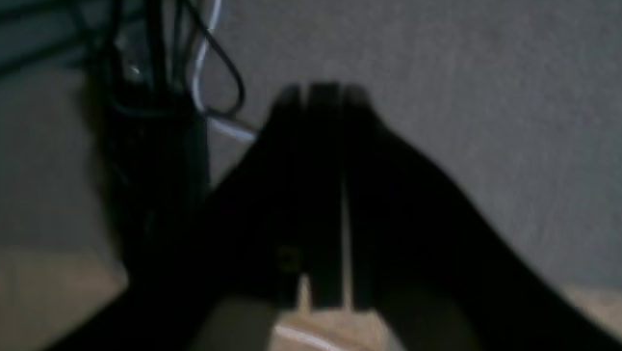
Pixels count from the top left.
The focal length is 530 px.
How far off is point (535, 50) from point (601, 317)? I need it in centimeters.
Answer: Roughly 46.0 centimeters in a straight line.
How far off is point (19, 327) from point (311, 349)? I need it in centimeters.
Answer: Roughly 46.7 centimeters in a straight line.
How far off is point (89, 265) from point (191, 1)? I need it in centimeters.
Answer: Roughly 43.0 centimeters in a straight line.
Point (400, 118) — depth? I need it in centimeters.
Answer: The depth is 69.1 centimeters.
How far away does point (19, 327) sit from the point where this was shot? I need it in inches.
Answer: 34.0 inches, roughly.
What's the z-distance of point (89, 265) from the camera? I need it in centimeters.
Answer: Roughly 80.7 centimeters.
